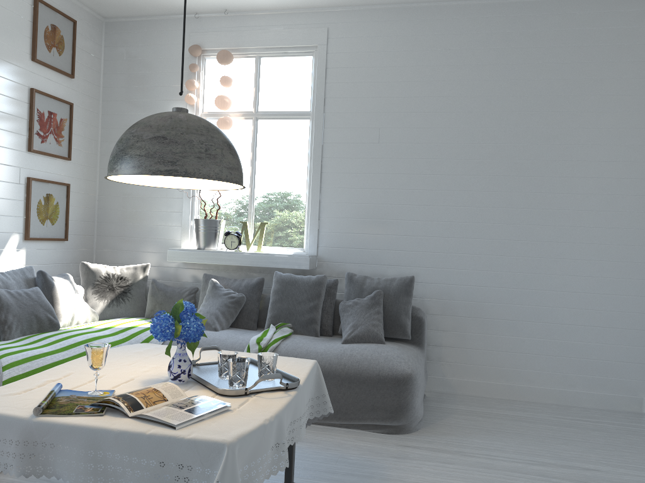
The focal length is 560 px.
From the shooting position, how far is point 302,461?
3.44 m

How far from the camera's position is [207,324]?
15.9 feet

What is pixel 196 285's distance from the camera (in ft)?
19.3

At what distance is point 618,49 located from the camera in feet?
16.2

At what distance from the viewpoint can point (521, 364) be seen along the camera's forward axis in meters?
5.15

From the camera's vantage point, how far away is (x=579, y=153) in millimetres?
5027

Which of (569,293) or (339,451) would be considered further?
(569,293)

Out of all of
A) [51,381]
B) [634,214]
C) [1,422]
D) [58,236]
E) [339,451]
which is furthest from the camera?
[58,236]

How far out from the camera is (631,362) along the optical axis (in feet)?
16.2

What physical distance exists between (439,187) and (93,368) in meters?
3.88

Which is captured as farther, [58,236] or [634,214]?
[58,236]

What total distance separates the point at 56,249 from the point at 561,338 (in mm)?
4908

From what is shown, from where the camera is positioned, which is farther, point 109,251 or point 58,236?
point 109,251

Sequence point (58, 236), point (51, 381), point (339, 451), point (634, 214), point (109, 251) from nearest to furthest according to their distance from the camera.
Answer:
point (51, 381), point (339, 451), point (634, 214), point (58, 236), point (109, 251)

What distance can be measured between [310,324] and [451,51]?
9.45ft

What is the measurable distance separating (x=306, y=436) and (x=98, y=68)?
14.9ft

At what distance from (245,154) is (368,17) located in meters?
1.82

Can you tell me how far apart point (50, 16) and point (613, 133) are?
529 centimetres

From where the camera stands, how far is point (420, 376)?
4.25 meters

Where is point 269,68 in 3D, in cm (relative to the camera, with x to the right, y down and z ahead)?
(-55, -189, 575)

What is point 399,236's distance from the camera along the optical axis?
17.7ft

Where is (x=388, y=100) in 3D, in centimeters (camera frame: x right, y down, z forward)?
(64, -146, 541)

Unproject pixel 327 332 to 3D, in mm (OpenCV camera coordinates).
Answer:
(42, 722, 4987)
